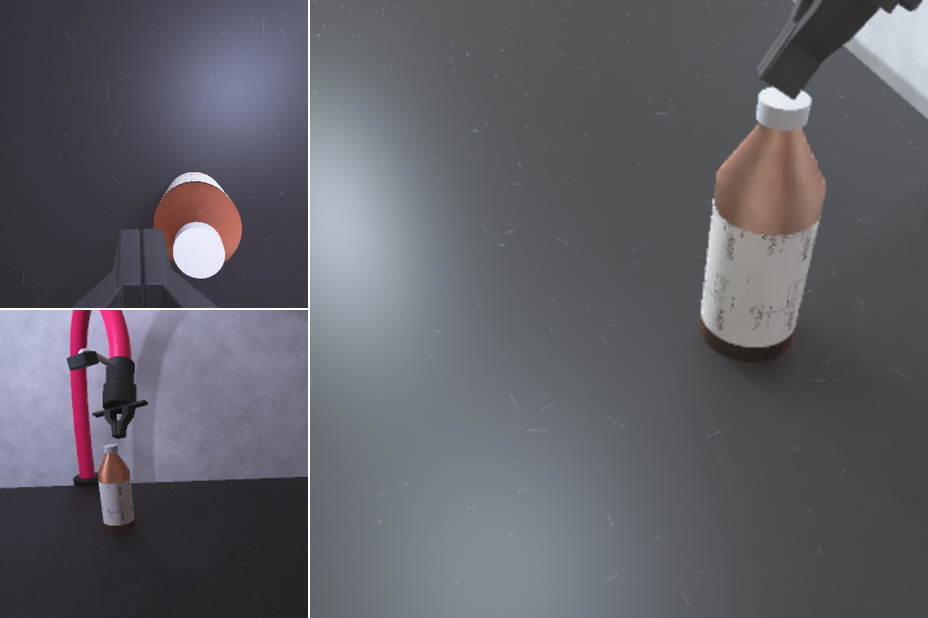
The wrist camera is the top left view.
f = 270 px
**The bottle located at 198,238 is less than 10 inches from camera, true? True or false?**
True.

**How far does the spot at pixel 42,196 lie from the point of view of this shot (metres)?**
0.371 metres, roughly.

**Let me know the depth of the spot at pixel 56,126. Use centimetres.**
That's 36.7 centimetres.

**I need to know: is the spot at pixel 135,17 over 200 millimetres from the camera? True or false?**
True.

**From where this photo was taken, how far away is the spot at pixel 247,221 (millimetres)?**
Maybe 336 millimetres.

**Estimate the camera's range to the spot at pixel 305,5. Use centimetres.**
Close to 32.4 centimetres.

